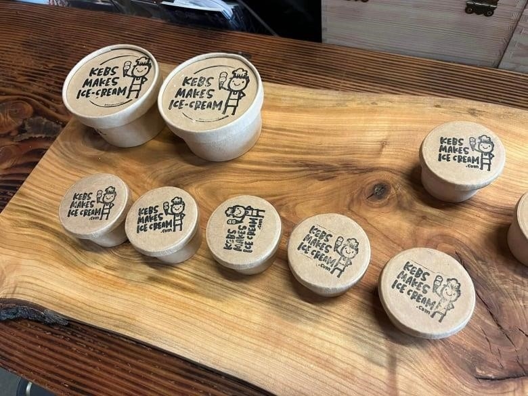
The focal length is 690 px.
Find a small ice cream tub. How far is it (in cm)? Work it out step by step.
Pixel: (214, 105)
Edge pixels: (190, 59), (240, 155)
Size in the image = sqrt((240 - 190)**2 + (155 - 59)**2) = 108 px
Actual size ~ 11.7 cm
Distance = focal length * actual size / size in the image = 690 * 11.7 / 108 = 74.7 cm
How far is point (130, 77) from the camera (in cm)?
78.2
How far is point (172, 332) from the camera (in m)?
0.699
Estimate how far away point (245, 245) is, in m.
0.684
